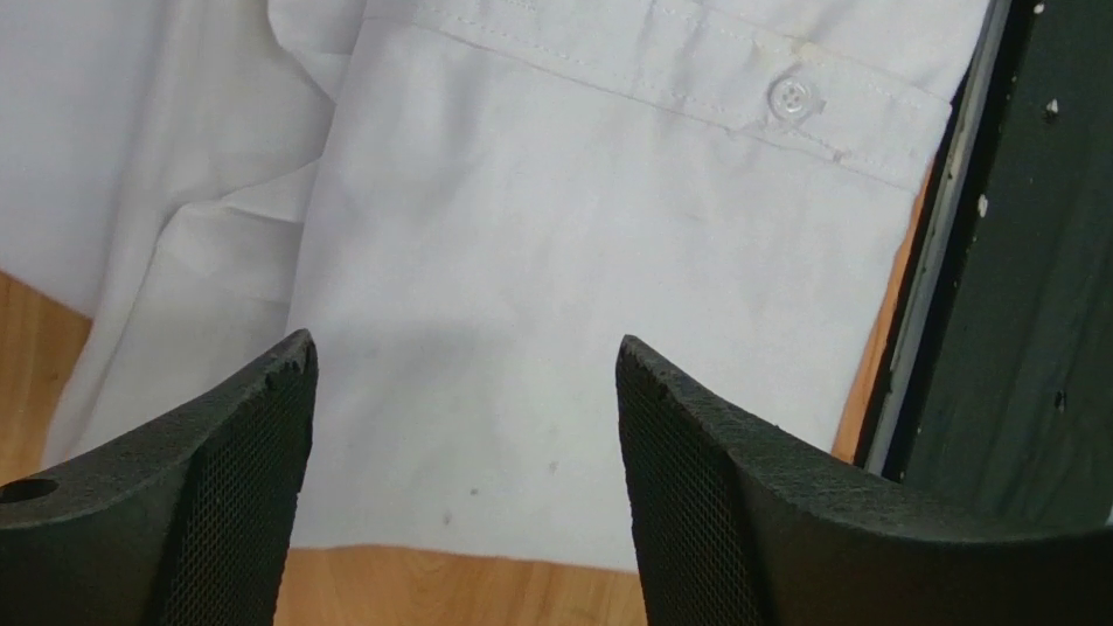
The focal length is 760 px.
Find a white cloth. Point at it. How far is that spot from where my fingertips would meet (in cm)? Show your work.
Where the fingertips would meet: pixel (464, 358), depth ≈ 14.9 cm
White cloth: pixel (641, 89), depth ≈ 19.4 cm
Ahead = object depth − fingertip depth = 19.4 − 14.9 = 4.5 cm
Right of the fingertips ≈ 4.5 cm
Down from the fingertips ≈ -6.3 cm
Total distance = √(ahead² + right² + down²) = √(4.5² + 4.5² + (-6.3)²) = 9.0 cm
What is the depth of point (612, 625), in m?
0.29
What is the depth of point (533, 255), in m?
0.20
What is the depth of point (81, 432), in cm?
20.6
